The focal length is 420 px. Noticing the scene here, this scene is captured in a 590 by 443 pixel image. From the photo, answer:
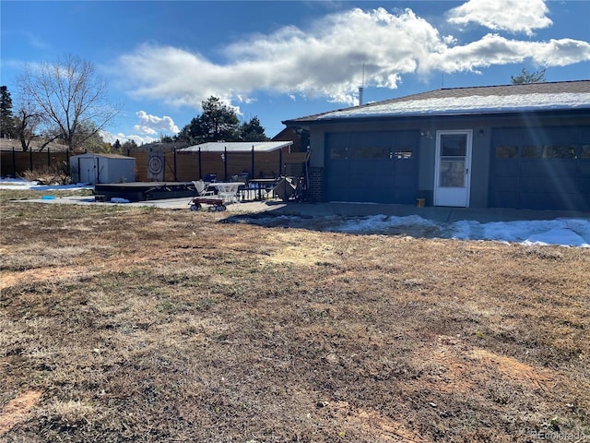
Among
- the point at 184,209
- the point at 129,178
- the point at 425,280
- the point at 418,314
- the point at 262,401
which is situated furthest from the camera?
the point at 129,178

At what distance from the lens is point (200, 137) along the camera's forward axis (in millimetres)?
49281

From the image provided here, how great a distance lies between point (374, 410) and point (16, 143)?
56242 mm

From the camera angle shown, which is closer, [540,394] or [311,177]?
[540,394]

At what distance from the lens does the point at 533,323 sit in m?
3.43

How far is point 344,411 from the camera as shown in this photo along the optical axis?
2316mm

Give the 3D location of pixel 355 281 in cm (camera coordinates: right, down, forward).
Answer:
(68, 67, 473)

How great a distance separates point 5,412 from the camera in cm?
230

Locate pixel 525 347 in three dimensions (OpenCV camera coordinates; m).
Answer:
(1.67, 0.91, 3.03)

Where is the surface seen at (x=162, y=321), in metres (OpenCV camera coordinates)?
(-1.12, 0.85, 3.54)

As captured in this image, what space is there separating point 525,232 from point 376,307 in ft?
17.4

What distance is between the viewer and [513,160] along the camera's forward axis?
36.9 ft

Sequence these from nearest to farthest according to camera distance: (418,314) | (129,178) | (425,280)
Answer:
(418,314) < (425,280) < (129,178)

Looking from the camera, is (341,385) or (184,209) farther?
(184,209)

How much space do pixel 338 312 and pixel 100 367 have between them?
6.38ft

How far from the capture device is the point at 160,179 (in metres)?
25.0

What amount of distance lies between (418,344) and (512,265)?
116 inches

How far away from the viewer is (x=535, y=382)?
2.56m

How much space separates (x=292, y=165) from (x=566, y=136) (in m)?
7.60

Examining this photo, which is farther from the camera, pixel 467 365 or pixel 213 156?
pixel 213 156

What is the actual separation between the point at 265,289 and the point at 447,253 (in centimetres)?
307

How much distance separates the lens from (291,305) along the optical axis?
12.9 feet

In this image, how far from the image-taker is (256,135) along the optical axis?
49.3 metres
